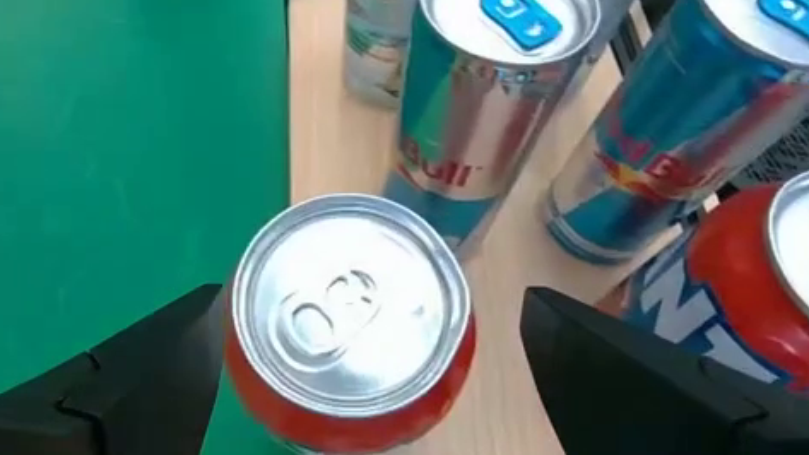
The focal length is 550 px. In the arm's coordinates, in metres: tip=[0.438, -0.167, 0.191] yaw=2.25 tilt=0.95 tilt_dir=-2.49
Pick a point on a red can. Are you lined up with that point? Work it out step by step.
Red can: at (349, 324)
Where the gripper would land if it went straight down: (365, 346)
Offset right in the picture ≈ -0.003 m
Offset up in the picture ≈ 0.005 m
Picture right, in the arm's axes = (cos(yaw), sin(yaw)) = (cos(2.25), sin(2.25)) = (-0.628, 0.778)
Picture up, in the arm's axes = (-sin(yaw), cos(yaw)) = (-0.778, -0.628)
Move = offset right × picture right + offset up × picture up = -0.003 × (-0.628, 0.778) + 0.005 × (-0.778, -0.628) = (-0.002, -0.005) m
Target = tip + move = (0.438, -0.167) + (-0.002, -0.005) = (0.436, -0.172) m
Distance to move = √((-0.002)² + (-0.005)²) = 0.005 m
Lined up (within 0.02 m)? 0.005 < 0.02, so yes
